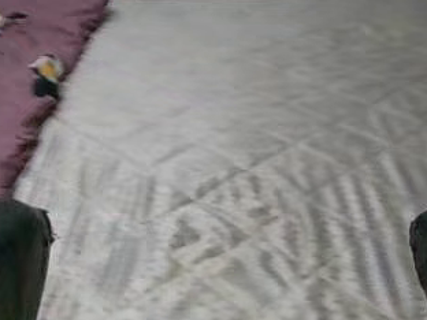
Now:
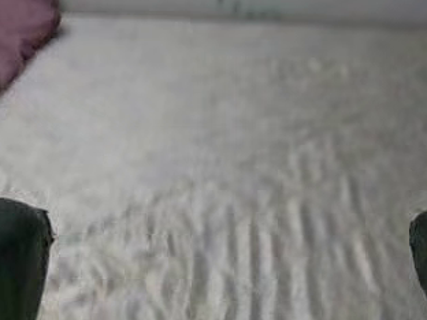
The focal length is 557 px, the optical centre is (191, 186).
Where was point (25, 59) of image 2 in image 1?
[85, 40]
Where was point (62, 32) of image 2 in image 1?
[111, 13]
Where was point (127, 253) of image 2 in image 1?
[242, 211]
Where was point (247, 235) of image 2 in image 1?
[350, 188]
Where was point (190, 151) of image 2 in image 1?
[272, 116]
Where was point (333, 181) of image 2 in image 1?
[417, 136]
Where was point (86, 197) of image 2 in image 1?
[185, 163]
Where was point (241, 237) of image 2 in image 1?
[346, 190]
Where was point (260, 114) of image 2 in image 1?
[329, 78]
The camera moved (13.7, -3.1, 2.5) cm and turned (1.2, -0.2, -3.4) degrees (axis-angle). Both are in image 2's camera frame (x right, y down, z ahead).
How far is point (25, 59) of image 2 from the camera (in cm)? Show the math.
Match in image 1: (85, 40)
Lens distortion: small
Corrected for the turn = (85, 40) rotated by (-1.2, 0.2, 3.4) degrees = (96, 47)
Parallax in x = 96 − 25 = 71 px
Pixels from centre = 96 − 191 = -95 px
Depth = (focal length × move right − pixels from centre × move ahead) / parallax = (557 × 13.7 − (-95) × 2.5) / 71 = (7630.9 − (-237.5)) / 71 = 7868.4 / 71 = 110.8 cm
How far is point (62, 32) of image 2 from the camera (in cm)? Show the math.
Match in image 1: (111, 13)
Lens distortion: small
Corrected for the turn = (111, 13) rotated by (-1.2, 0.2, 3.4) degrees = (123, 21)
Parallax in x = 123 − 62 = 61 px
Pixels from centre = 123 − 191 = -68 px
Depth = (focal length × move right − pixels from centre × move ahead) / parallax = (557 × 13.7 − (-68) × 2.5) / 61 = (7630.9 − (-170)) / 61 = 7800.9 / 61 = 127.9 cm
